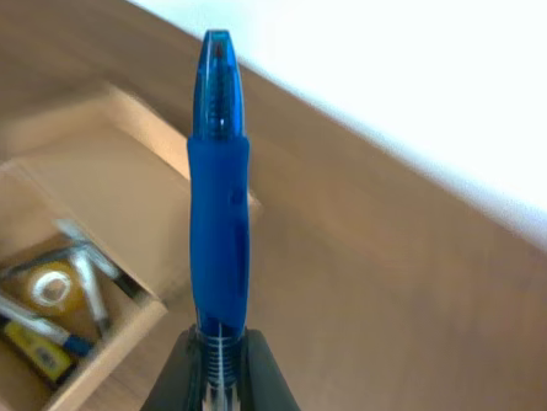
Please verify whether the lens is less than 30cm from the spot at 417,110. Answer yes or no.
No.
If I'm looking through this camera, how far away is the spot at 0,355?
Approx. 33.9cm.
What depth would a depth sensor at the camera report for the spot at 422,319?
Approx. 45.3cm.
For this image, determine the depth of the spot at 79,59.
Approx. 49.6cm.
